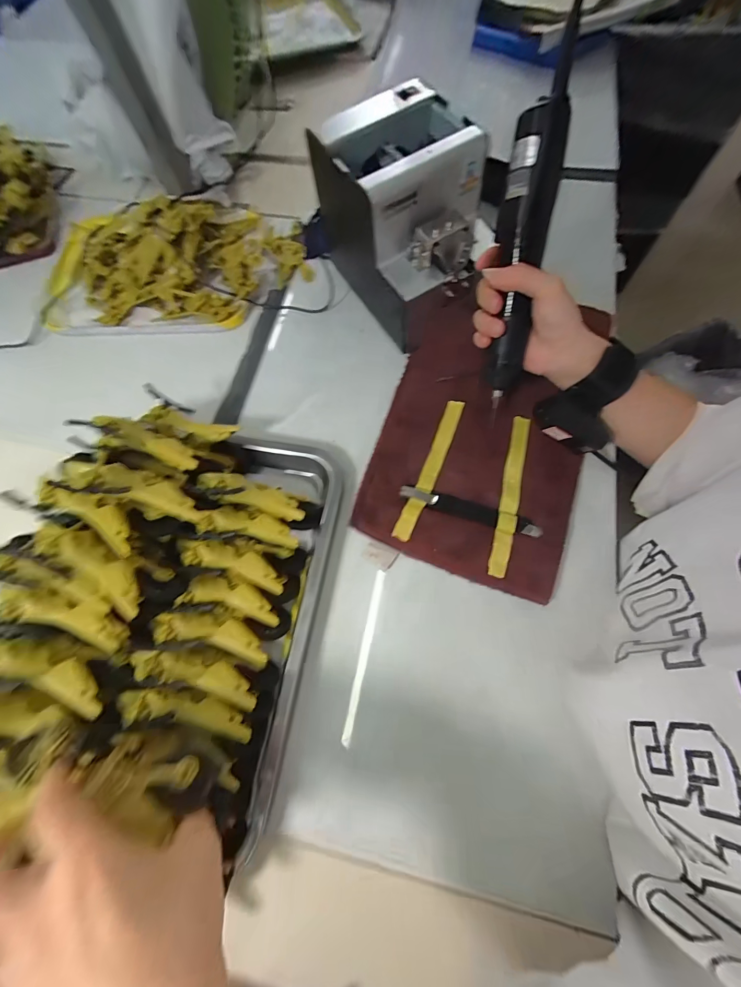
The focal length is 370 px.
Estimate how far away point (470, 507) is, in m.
0.348
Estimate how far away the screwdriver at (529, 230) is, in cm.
31.5
